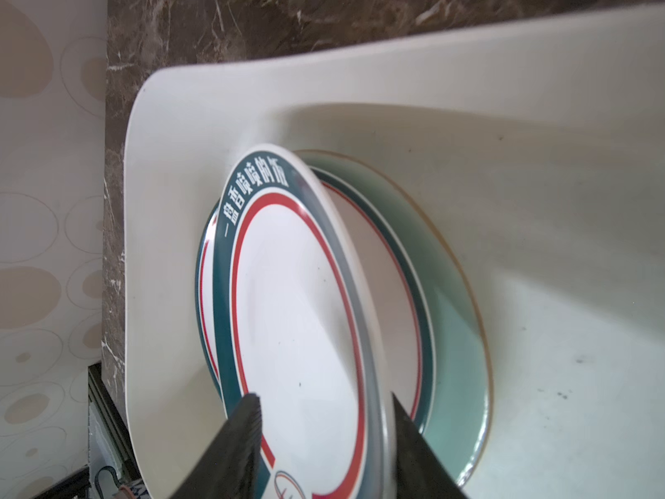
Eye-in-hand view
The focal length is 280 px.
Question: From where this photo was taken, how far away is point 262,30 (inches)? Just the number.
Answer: 7.6

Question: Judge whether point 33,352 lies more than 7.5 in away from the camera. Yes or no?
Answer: Yes.

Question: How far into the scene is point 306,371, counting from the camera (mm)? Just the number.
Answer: 141

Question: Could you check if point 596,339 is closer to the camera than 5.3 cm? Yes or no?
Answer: No.

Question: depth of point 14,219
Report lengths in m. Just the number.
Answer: 0.389

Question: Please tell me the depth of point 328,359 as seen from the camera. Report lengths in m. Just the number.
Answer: 0.129

